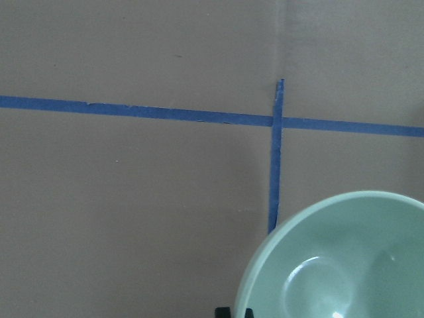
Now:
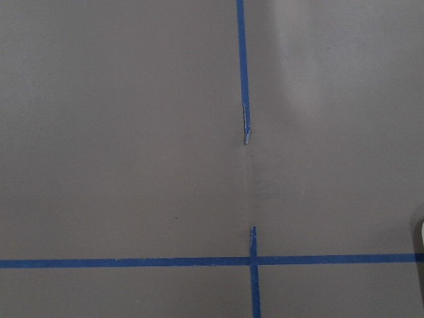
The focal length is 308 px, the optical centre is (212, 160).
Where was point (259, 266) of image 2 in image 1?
[283, 129]
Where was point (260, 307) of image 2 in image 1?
[280, 178]
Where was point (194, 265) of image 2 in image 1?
[200, 121]
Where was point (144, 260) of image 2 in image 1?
[130, 107]
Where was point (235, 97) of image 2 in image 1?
out of view
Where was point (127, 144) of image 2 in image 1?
out of view
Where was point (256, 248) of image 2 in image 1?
[282, 107]
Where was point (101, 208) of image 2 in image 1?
[66, 28]
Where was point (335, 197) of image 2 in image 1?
[382, 55]
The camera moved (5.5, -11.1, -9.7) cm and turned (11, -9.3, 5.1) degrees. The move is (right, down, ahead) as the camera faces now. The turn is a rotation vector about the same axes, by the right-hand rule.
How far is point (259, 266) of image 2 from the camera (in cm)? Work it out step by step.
In image 1: (283, 129)
Lens distortion: small
With the camera's turn undone = (283, 129) rotated by (-11, 9.3, -5.1) degrees = (337, 179)
Disparity in y = 179 - 266 = -87 px
Pixels from centre = 179 - 160 = 19 px
Depth = (focal length × move down - pixels from centre × move ahead) / disparity = (308 × (-11.1) - 19 × (-9.7)) / (-87) = (-3418.8 - (-184.3)) / (-87) = -3234.5 / (-87) = 37.2 cm
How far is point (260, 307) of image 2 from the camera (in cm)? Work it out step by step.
In image 1: (280, 178)
Lens distortion: small
With the camera's turn undone = (280, 178) rotated by (-11, 9.3, -5.1) degrees = (342, 232)
Disparity in x = 342 - 260 = 82 px
Pixels from centre = 342 - 212 = 130 px
Depth = (focal length × move right - pixels from centre × move ahead) / disparity = (308 × 5.5 - 130 × (-9.7)) / 82 = (1694 - (-1261)) / 82 = 2955 / 82 = 36.0 cm
